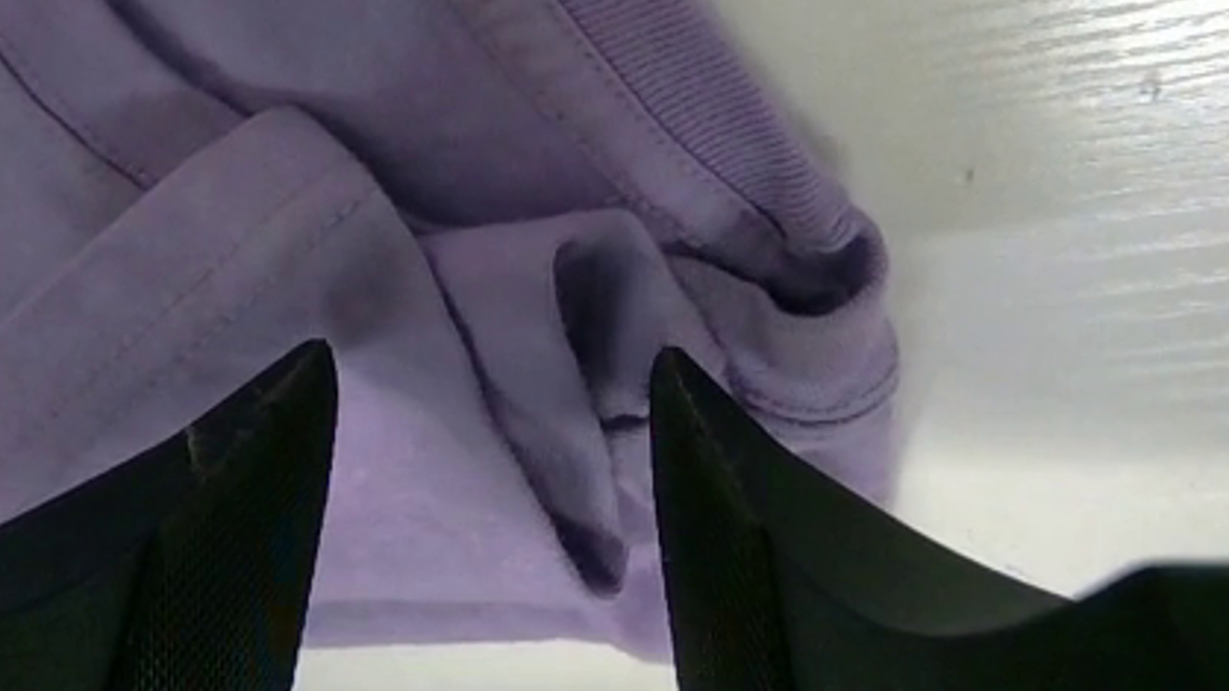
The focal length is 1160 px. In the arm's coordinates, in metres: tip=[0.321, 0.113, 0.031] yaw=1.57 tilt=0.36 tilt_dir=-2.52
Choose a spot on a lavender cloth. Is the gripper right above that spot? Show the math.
Lavender cloth: at (69, 51)
Spot straight below the gripper: (491, 365)
Gap right in the picture ≈ -0.061 m
Gap up in the picture ≈ 0.032 m
Picture right, in the arm's axes = (cos(yaw), sin(yaw)) = (cos(1.57), sin(1.57)) = (0.001, 1.000)
Picture up, in the arm's axes = (-sin(yaw), cos(yaw)) = (-1.000, 0.001)
Move = gap right × picture right + gap up × picture up = -0.061 × (0.001, 1.000) + 0.032 × (-1.000, 0.001) = (-0.032, -0.061) m
Goal = tip + move = (0.321, 0.113) + (-0.032, -0.061) = (0.289, 0.052) m
Distance to move = √((-0.032)² + (-0.061)²) = 0.069 m
Lined up (within 0.02 m)? 0.069 ≥ 0.02, so no
